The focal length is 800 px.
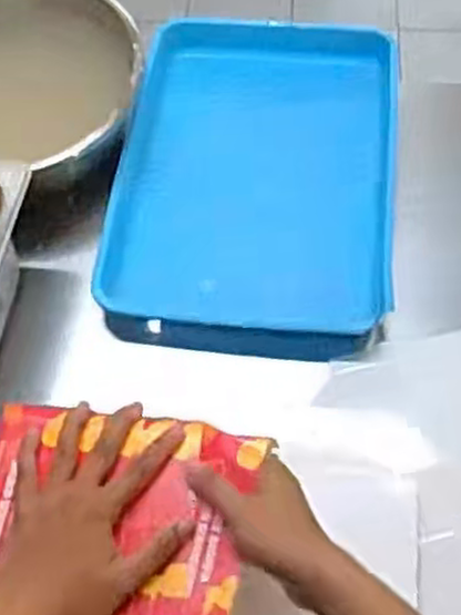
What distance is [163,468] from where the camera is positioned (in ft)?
2.131

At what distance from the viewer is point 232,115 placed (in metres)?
0.946

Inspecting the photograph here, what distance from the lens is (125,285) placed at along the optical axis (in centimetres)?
85.6

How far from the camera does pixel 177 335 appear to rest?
0.848 meters

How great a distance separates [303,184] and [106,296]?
252mm

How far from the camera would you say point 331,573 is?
56.0 centimetres

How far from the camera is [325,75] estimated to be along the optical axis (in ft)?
3.062

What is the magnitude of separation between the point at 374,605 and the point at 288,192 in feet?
1.560

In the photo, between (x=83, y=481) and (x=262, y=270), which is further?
(x=262, y=270)

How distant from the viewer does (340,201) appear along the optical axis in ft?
2.843

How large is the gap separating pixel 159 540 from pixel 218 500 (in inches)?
2.07

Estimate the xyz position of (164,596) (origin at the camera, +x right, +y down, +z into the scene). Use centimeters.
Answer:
(-4.6, 20.2, 60.7)

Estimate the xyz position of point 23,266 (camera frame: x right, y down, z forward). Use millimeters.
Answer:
(-226, -49, 886)

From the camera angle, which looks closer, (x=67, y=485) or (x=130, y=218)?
(x=67, y=485)

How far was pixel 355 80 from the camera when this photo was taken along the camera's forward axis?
917 mm

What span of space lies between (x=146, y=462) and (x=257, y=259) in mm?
291

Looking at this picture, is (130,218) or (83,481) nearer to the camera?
(83,481)

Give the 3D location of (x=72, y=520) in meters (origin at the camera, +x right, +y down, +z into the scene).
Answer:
(-0.117, 0.154, 0.627)

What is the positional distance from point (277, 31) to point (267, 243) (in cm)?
28.7

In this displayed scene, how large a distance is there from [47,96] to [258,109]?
25.1 centimetres

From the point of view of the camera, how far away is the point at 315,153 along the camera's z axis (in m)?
0.902
